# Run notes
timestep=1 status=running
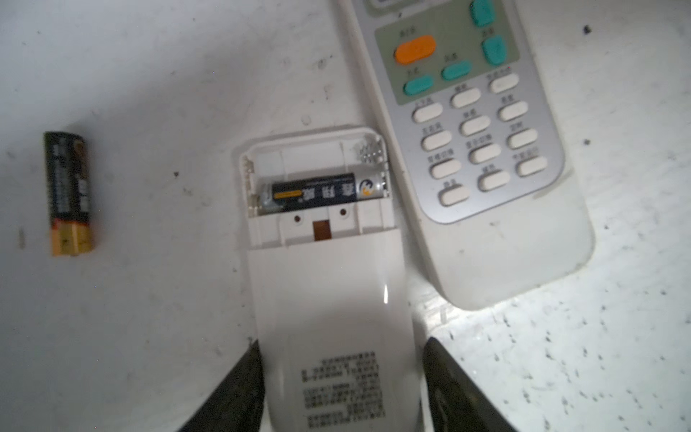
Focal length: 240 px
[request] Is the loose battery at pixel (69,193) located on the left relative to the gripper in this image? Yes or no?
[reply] yes
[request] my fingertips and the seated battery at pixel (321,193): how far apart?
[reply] The Euclidean distance from the gripper fingertips to the seated battery at pixel (321,193) is 58 mm.
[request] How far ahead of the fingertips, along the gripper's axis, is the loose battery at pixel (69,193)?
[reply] The fingertips would draw even with the loose battery at pixel (69,193) after a forward move of 23 mm.
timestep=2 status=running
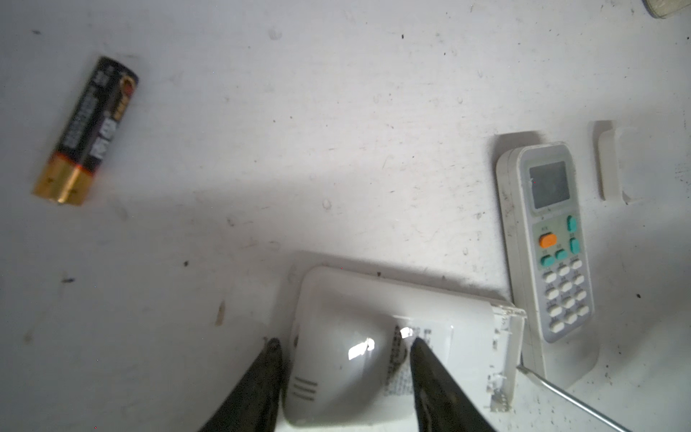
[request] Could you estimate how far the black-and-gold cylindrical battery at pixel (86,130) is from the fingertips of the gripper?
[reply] From the end effector fingertips to the black-and-gold cylindrical battery at pixel (86,130) it is 107 mm.
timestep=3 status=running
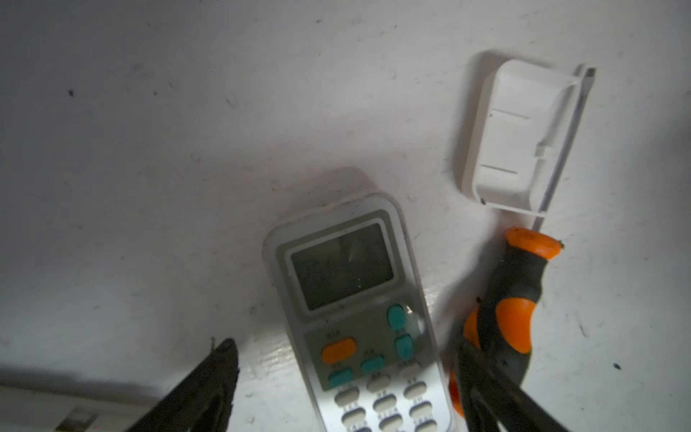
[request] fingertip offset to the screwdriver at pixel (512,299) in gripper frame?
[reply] The gripper-frame move from the fingertips to the screwdriver at pixel (512,299) is 72 mm to the right, 10 mm up and 14 mm forward.
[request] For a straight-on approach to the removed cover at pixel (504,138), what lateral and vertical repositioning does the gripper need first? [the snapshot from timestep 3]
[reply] In its own frame, the gripper should go toward the removed cover at pixel (504,138) by 74 mm to the right and 66 mm up.
